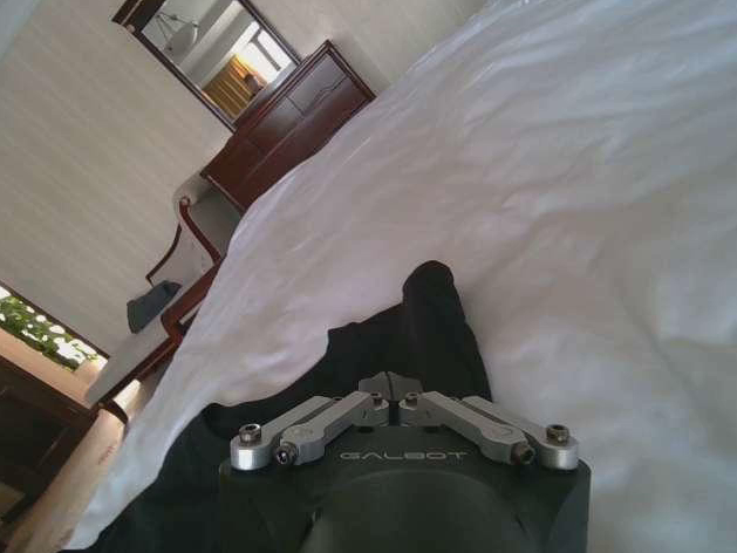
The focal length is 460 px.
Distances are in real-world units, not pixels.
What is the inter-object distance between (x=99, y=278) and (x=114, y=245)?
0.327 meters

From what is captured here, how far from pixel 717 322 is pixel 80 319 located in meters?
4.332

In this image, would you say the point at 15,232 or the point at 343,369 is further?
the point at 15,232

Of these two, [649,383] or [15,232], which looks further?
[15,232]

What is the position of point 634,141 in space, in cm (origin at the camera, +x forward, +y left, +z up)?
(32.4, -18.8, 9.6)

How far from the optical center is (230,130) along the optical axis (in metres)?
3.108

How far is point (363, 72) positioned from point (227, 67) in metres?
0.875

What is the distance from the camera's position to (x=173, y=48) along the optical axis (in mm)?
2873

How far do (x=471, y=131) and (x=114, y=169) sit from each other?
334.7 cm

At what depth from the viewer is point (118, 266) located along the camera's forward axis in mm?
3548

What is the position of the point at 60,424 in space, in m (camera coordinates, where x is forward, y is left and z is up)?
(3.945, 2.690, -1.296)

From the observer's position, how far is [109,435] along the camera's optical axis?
3431 millimetres

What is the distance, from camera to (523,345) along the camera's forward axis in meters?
0.267

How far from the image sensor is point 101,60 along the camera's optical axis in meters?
2.914

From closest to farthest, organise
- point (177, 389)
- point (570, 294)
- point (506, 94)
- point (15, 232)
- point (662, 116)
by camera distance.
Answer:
point (570, 294) < point (662, 116) < point (506, 94) < point (177, 389) < point (15, 232)

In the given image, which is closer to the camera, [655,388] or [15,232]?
[655,388]

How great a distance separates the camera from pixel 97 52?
289.3 centimetres

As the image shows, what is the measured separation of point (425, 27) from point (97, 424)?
4.150 m

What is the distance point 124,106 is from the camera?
304.3 cm

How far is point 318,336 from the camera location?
458mm

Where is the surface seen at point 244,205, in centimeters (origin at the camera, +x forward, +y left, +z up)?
(295.6, 79.9, 45.7)

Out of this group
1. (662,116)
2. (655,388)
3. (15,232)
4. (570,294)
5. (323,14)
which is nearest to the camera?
(655,388)

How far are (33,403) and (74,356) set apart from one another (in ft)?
3.250
